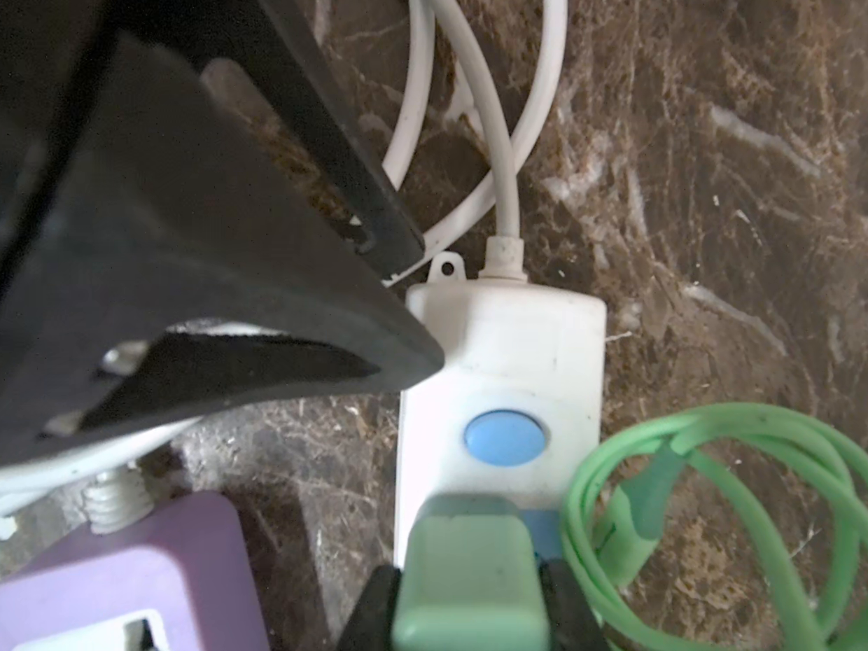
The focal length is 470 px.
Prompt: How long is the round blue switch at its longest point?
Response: 2.1cm

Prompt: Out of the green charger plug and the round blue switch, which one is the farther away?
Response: the round blue switch

